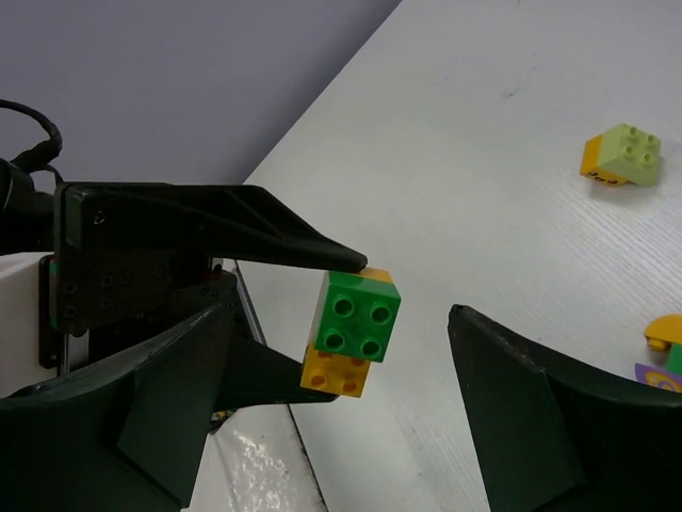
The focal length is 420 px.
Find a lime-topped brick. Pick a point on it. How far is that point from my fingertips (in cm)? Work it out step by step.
Where the fingertips would meet: at (337, 313), depth ≈ 14.9 cm
Lime-topped brick: at (618, 155), depth ≈ 31.5 cm
Forward = object depth − fingertip depth = 31.5 − 14.9 = 16.6 cm
Right of the fingertips ≈ 21.3 cm
Down from the fingertips ≈ -9.6 cm
Straight-line distance = √(forward² + right² + down²) = √(16.6² + 21.3² + (-9.6)²) = 28.7 cm
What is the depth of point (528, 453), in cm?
8.5
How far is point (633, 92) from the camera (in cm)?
36.9
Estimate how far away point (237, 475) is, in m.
0.499
